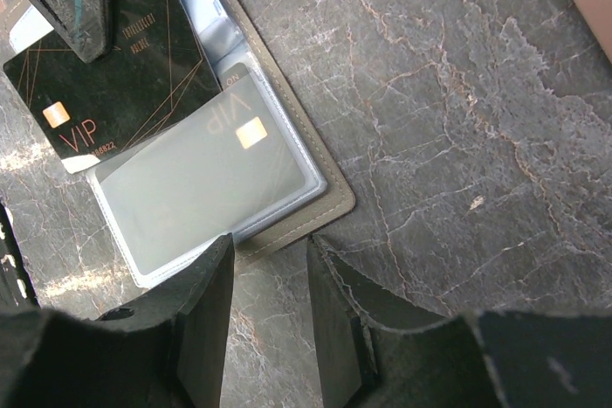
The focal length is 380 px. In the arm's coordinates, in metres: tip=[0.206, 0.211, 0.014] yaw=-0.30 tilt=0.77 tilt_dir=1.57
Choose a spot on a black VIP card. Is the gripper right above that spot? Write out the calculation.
Black VIP card: pixel (105, 102)
Where the gripper would land: (272, 239)
Offset right in the picture ≈ -0.070 m
Offset up in the picture ≈ 0.056 m
Picture right, in the arm's axes = (cos(yaw), sin(yaw)) = (cos(-0.30), sin(-0.30)) = (0.955, -0.296)
Picture up, in the arm's axes = (-sin(yaw), cos(yaw)) = (0.296, 0.955)
Move = offset right × picture right + offset up × picture up = -0.070 × (0.955, -0.296) + 0.056 × (0.296, 0.955) = (-0.050, 0.074) m
Target = tip + move = (0.206, 0.211) + (-0.050, 0.074) = (0.156, 0.285) m
Distance to move = √((-0.050)² + 0.074²) = 0.089 m
Lined up (within 0.02 m)? 0.089 ≥ 0.02, so no
